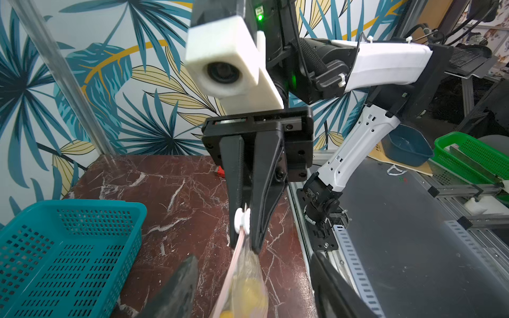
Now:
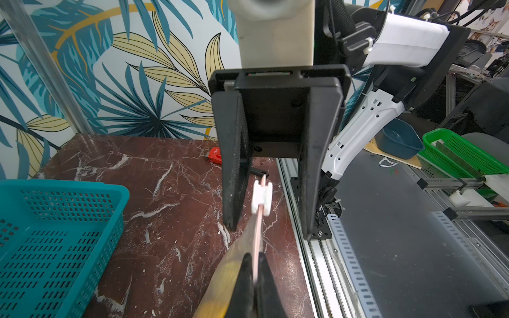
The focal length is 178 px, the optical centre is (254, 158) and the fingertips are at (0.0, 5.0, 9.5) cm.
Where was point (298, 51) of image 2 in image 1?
[268, 102]
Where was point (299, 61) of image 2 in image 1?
[271, 107]
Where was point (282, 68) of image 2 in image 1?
[258, 112]
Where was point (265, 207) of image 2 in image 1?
[244, 228]
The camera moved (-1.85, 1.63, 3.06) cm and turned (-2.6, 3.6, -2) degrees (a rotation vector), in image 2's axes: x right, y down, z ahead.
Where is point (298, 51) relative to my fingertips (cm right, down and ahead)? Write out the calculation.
Same point in image 1: (268, 102)
Lens distortion: small
Corrected for the turn = (268, 102) rotated by (2.6, -3.6, 2) degrees = (259, 94)
Shift in y = 94 - 51 = 43 px
Pixels from centre = 94 - 158 = -64 px
Depth = (focal length × move down - pixels from centre × move ahead) / shift = (178 × 1.63 - (-64) × 3.06) / 43 = (290.14 - (-195.84)) / 43 = 485.98 / 43 = 11.3 cm
Right of the camera ≈ 2.8 cm
Down from the camera ≈ -6.3 cm
Offset = (right, down, depth) - fingertips = (2.8, -6.3, 11.3) - (0.0, 5.0, 9.5) = (2.8, -11.3, 1.8) cm
Between the fingers? no
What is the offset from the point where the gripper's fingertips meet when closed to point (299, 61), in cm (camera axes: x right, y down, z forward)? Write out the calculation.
Same point in image 1: (271, 107)
Lens distortion: small
Corrected for the turn = (271, 107) rotated by (2.6, -3.6, 2) degrees = (262, 99)
Shift in y = 99 - 61 = 38 px
Pixels from centre = 99 - 158 = -59 px
Depth = (focal length × move down - pixels from centre × move ahead) / shift = (178 × 1.63 - (-59) × 3.06) / 38 = (290.14 - (-180.54)) / 38 = 470.68 / 38 = 12.4 cm
Right of the camera ≈ 3.2 cm
Down from the camera ≈ -6.3 cm
Offset = (right, down, depth) - fingertips = (3.2, -6.3, 12.4) - (0.0, 5.0, 9.5) = (3.2, -11.3, 2.9) cm
Between the fingers? no
